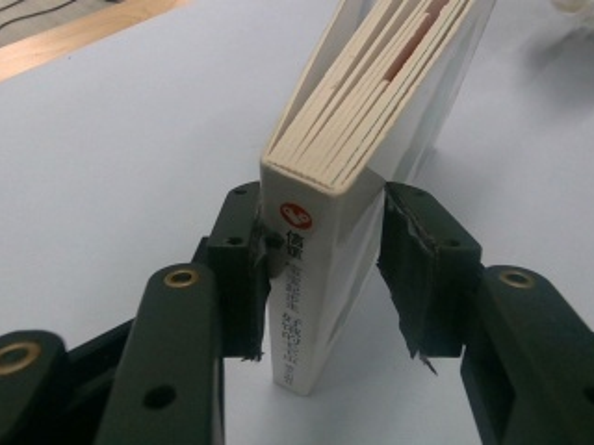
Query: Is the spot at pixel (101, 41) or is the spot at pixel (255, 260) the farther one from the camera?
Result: The spot at pixel (101, 41).
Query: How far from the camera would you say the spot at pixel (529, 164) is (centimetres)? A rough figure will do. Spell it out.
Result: Twenty-five centimetres.
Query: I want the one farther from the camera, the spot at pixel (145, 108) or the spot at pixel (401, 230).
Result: The spot at pixel (145, 108).
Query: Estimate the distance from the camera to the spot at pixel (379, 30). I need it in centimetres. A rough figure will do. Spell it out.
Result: Ten centimetres.
